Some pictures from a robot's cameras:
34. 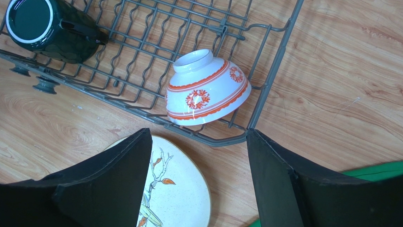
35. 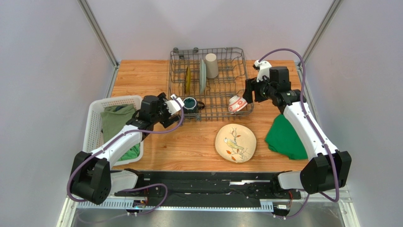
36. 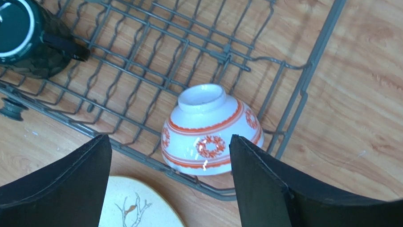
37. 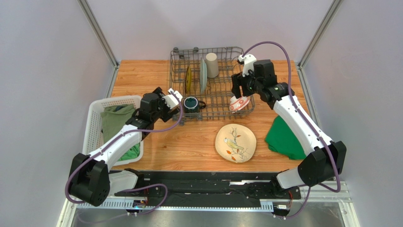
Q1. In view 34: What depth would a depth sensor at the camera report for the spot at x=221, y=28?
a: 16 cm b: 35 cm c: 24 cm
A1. b: 35 cm

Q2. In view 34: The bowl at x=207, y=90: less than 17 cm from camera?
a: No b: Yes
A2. a: No

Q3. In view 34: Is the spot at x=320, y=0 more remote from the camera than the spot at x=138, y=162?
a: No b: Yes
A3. b: Yes

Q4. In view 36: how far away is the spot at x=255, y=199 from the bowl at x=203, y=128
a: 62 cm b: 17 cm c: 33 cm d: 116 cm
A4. b: 17 cm

